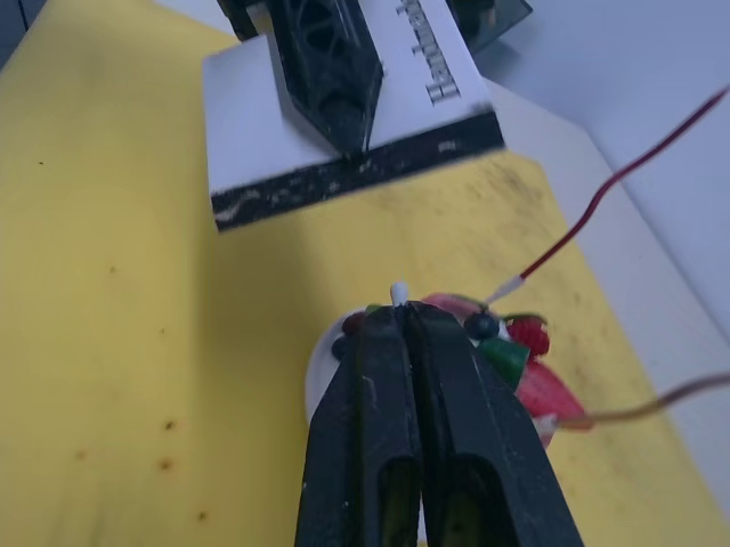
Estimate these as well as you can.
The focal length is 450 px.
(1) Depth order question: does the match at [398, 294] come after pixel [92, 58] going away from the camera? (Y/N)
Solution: N.
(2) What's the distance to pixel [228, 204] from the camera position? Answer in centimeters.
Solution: 12.6 centimeters.
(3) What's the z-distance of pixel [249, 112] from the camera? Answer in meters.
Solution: 0.134 meters.
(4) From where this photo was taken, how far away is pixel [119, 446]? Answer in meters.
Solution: 0.163 meters.
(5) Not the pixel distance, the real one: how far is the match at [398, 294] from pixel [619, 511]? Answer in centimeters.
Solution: 27.4 centimeters.
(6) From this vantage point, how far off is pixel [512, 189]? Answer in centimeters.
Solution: 47.2 centimeters.
